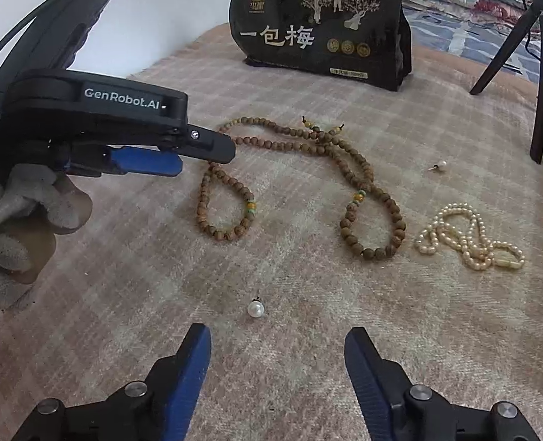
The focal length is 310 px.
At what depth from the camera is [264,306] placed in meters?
0.158

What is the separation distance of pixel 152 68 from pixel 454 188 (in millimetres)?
505

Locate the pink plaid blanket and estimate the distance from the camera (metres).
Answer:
(119, 281), 0.184 metres

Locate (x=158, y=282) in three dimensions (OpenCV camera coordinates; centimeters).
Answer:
(-7.0, 3.7, 17.9)

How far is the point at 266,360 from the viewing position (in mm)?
138

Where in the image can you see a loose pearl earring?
[255, 308]

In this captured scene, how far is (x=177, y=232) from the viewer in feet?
0.666

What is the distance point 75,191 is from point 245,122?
0.183 metres

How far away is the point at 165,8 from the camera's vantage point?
465mm

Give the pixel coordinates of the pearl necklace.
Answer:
[468, 236]

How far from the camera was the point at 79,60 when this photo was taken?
386 millimetres

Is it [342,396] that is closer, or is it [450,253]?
[342,396]

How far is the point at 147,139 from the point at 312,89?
0.233 m

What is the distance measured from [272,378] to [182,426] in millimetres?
71

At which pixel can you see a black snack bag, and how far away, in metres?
[316,24], 0.316 metres

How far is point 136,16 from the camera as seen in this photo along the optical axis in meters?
0.428

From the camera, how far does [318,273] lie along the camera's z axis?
167mm

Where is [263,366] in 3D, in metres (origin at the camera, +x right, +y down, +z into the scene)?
(-0.004, 0.069, 0.136)

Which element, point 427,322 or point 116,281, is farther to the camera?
point 116,281

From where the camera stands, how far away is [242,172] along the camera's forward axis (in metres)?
0.236

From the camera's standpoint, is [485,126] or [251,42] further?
[251,42]
